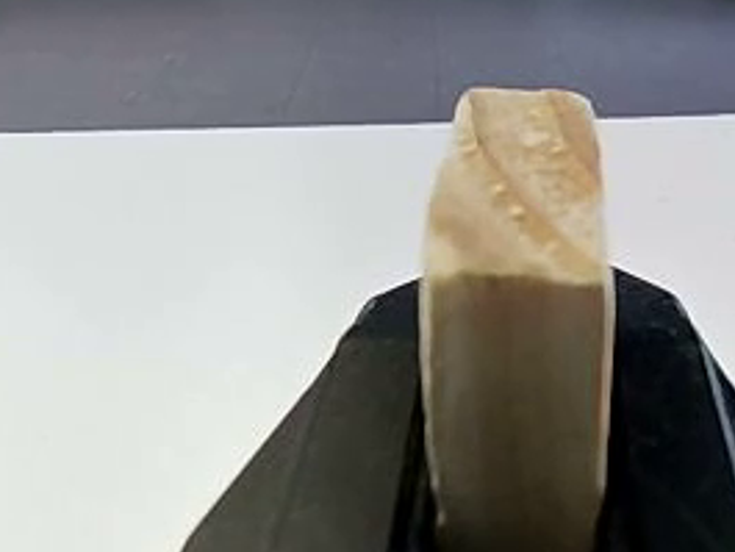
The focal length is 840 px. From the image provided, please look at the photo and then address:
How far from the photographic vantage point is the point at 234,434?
0.286 metres

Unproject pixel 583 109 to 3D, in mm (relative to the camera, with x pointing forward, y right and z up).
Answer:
(77, 20, 16)

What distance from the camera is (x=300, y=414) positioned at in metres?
0.073

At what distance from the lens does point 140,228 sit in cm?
41.1

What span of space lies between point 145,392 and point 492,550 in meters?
0.257

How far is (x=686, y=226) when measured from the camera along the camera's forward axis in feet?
1.221

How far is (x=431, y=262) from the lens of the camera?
0.060 metres

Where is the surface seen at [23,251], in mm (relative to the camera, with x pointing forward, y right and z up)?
(404, -145, 12)

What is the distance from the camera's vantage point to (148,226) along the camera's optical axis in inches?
16.27

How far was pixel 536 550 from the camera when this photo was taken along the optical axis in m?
0.064

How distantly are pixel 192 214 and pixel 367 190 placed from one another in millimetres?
82

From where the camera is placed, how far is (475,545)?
2.55 inches

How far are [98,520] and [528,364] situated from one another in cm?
22.8

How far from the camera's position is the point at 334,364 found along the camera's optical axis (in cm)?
7.8

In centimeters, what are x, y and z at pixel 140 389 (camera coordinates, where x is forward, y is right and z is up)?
(31.0, -7.4, -3.8)

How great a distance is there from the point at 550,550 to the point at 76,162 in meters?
0.457
